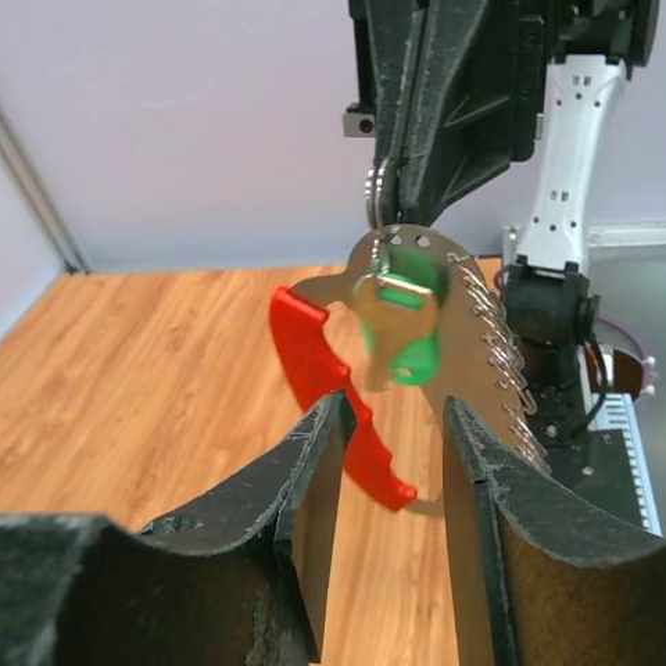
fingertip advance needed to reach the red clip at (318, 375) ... 2.8cm
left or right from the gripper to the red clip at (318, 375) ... Left
